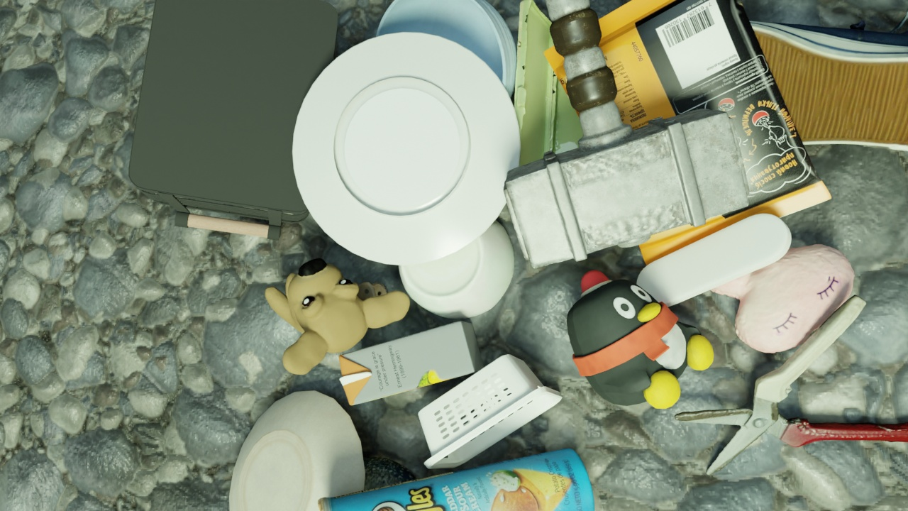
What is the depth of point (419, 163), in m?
0.57
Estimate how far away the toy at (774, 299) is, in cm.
56.1
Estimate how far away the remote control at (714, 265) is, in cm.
56.9
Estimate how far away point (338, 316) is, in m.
0.57
